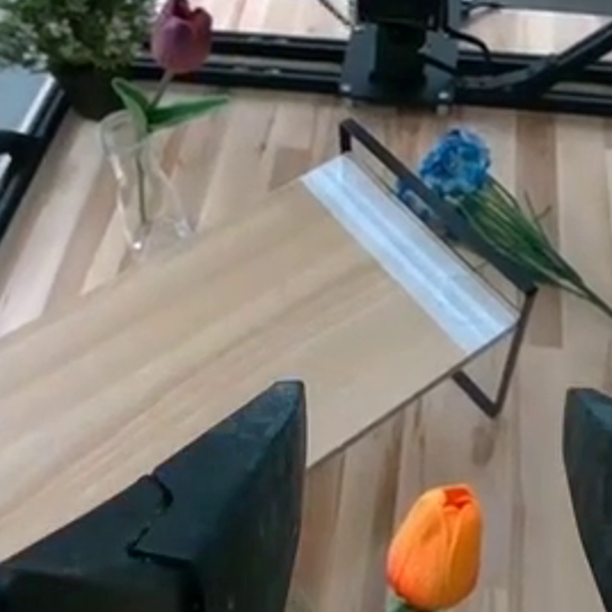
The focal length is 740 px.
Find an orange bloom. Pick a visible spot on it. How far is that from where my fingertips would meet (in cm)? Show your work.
Where the fingertips would meet: pixel (447, 425), depth ≈ 11.0 cm
Orange bloom: pixel (432, 567), depth ≈ 28.5 cm
Forward = object depth - fingertip depth = 28.5 - 11.0 = 17.5 cm
Right of the fingertips ≈ 1.1 cm
Down from the fingertips ≈ 8.6 cm
Total distance = sqrt(forward^2 + right^2 + down^2) = sqrt(17.5^2 + 1.1^2 + 8.6^2) = 19.5 cm
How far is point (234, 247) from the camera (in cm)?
52.9
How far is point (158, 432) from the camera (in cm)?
44.8
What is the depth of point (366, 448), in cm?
59.9
